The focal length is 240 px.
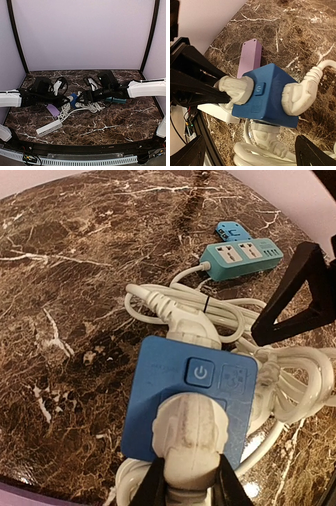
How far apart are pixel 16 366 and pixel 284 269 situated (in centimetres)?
45.2

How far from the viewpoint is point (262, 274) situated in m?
0.380

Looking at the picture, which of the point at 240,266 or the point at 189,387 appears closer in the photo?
the point at 189,387

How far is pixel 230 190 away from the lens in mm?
516

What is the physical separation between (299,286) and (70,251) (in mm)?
289

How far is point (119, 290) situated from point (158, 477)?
0.250m

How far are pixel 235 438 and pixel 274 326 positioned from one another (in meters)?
0.083

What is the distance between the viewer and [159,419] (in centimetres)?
9.3

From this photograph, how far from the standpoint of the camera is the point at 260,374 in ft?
0.491

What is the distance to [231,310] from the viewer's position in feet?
0.792

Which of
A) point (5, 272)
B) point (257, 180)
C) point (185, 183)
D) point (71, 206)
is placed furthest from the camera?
point (257, 180)

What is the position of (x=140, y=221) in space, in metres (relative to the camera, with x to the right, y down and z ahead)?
(-0.046, -0.190, 0.364)

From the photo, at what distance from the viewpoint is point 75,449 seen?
0.200 metres

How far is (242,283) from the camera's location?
1.161 ft

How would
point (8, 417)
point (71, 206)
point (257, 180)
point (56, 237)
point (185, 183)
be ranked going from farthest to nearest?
point (257, 180) > point (185, 183) > point (71, 206) > point (56, 237) > point (8, 417)

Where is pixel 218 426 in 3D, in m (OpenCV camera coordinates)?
(0.019, 0.034, 0.086)

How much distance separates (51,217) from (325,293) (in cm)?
38.8

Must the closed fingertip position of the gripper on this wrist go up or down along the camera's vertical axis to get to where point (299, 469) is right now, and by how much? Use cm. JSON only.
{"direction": "down", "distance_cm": 11.0}

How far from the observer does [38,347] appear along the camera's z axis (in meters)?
0.234

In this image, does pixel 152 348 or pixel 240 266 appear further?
pixel 240 266

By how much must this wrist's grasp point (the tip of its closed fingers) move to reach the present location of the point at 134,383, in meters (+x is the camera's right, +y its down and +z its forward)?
(-0.023, -0.034, 0.013)

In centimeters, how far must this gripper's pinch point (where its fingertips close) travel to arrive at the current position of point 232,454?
2.3

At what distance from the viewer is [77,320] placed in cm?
26.0

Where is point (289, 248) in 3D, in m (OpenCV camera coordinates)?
(0.263, -0.198, 0.454)

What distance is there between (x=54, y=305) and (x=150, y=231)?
0.636ft

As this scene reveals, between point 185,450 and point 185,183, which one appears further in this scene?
point 185,183

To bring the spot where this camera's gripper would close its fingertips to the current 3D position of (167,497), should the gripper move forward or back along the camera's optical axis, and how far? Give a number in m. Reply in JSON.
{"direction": "back", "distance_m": 0.019}
